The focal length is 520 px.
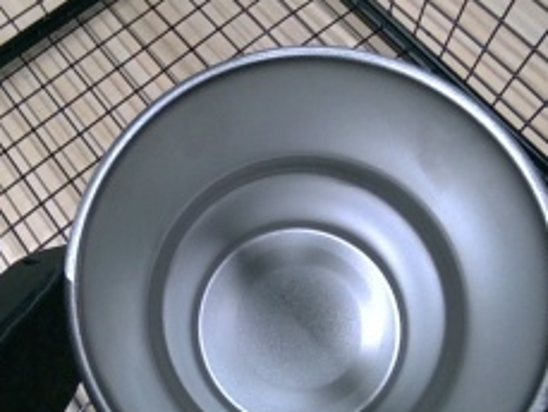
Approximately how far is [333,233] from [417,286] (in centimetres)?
1.8

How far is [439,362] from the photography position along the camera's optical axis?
0.092 meters

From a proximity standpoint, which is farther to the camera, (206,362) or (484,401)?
(206,362)

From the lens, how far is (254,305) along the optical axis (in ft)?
0.333

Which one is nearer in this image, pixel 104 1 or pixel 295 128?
pixel 295 128

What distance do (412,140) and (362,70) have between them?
0.045 ft

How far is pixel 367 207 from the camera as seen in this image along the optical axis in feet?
0.317

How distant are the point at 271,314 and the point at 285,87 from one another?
0.143 feet

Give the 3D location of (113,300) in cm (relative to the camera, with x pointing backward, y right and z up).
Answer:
(-7.9, -2.5, -1.5)

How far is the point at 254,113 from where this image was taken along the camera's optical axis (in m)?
0.087

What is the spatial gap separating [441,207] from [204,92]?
0.142ft

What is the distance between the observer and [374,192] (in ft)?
0.309

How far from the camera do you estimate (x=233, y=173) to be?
93mm

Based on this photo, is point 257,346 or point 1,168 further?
point 1,168

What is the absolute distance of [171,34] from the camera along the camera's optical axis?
20.5 centimetres

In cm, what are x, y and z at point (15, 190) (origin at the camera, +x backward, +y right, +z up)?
(-18.5, -9.4, 0.6)

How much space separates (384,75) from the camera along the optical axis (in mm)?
82

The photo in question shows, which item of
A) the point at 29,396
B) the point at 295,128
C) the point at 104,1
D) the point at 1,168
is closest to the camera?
the point at 29,396

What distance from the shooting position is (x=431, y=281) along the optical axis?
0.094m

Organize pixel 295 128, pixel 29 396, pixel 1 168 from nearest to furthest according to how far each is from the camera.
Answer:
1. pixel 29 396
2. pixel 295 128
3. pixel 1 168

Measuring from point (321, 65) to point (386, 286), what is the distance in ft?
0.142

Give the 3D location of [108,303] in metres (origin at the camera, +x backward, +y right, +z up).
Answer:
(-0.078, -0.025, -0.015)

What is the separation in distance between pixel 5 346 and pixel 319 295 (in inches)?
2.33
